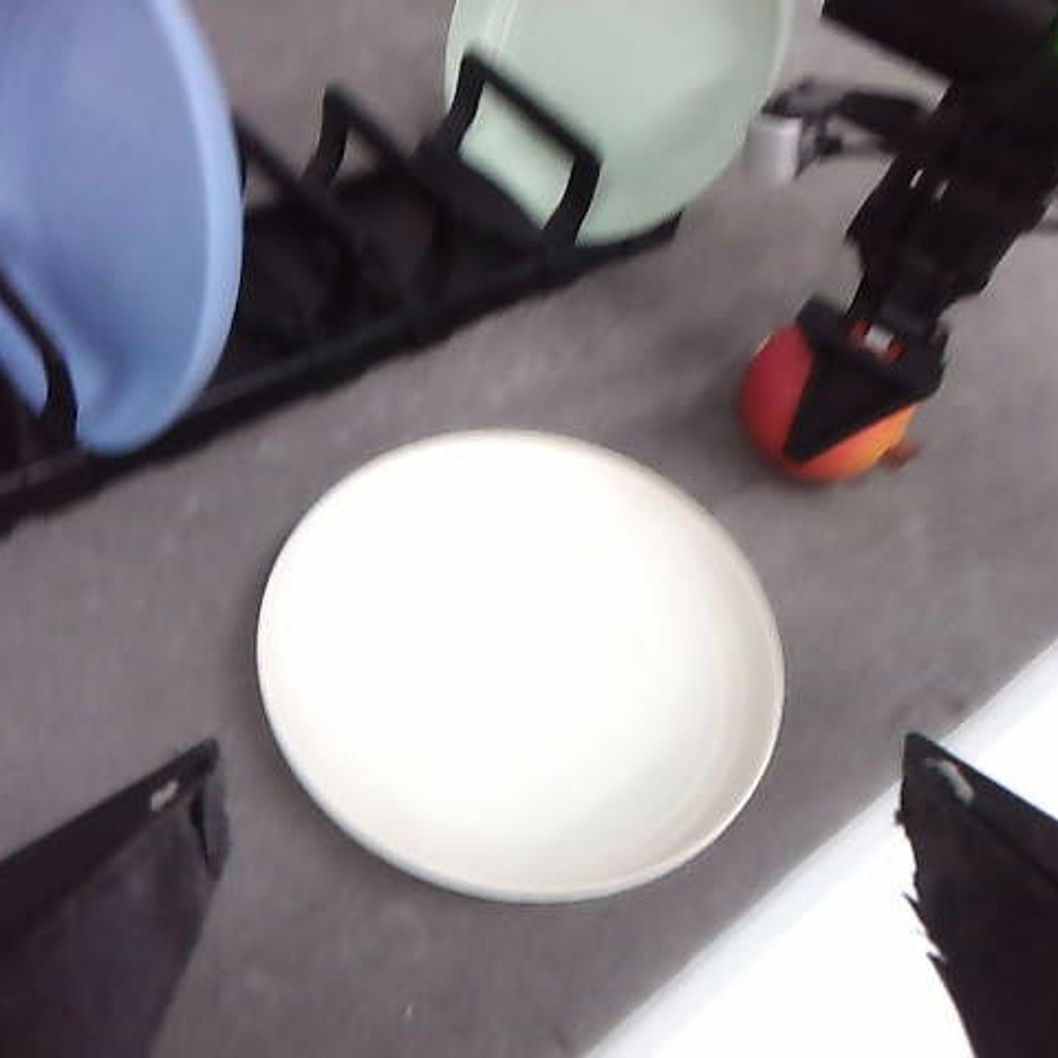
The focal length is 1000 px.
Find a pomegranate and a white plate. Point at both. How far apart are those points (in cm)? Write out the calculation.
Pomegranate: pixel (774, 393), depth ≈ 47.2 cm
White plate: pixel (514, 662), depth ≈ 40.8 cm
Difference in the image plane ≈ 16.8 cm
Depth difference = 47.2 - 40.8 = 6.4 cm
Straight-line distance = √(difference in the image plane² + depth difference²) = √(16.8² + 6.4²) = 18.0 cm
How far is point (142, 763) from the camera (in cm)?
36.1
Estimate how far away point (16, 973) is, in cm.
8.1
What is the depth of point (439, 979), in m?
0.34
